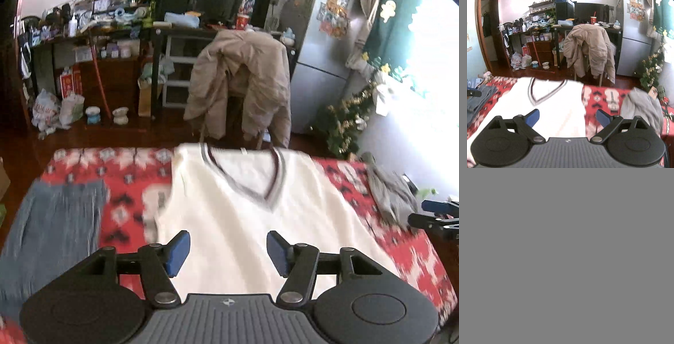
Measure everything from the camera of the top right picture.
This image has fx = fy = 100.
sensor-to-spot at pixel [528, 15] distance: 1.643 m
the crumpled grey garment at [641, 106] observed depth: 0.298 m
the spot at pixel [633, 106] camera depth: 0.315 m
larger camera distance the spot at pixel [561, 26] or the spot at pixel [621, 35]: The spot at pixel [561, 26]
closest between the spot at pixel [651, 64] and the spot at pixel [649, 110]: The spot at pixel [649, 110]
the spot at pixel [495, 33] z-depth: 1.839 m
